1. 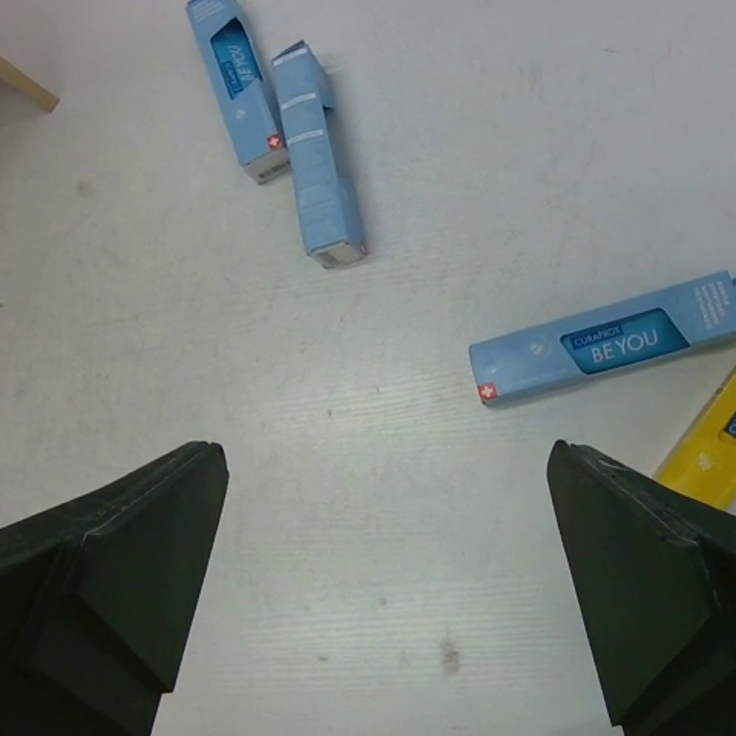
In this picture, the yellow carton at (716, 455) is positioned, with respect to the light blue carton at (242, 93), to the right.
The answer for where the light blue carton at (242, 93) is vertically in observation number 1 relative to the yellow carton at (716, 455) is up.
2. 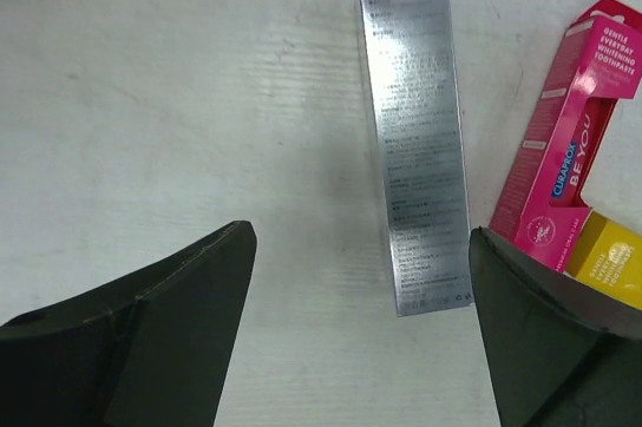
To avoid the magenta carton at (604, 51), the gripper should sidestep left.
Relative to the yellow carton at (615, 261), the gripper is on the left.
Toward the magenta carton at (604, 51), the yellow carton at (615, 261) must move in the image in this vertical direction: up.
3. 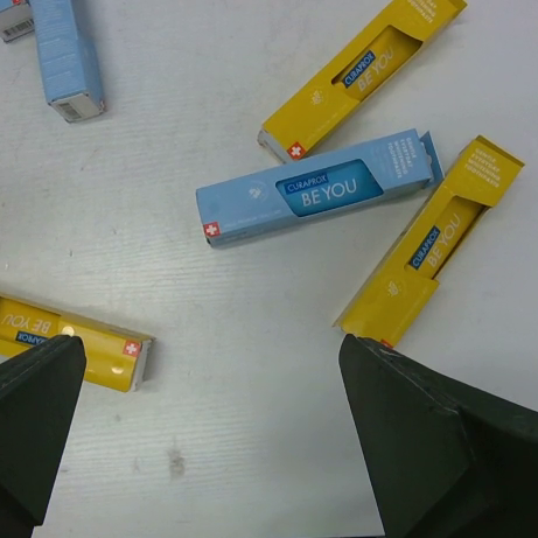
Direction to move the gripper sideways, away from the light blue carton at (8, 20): right.
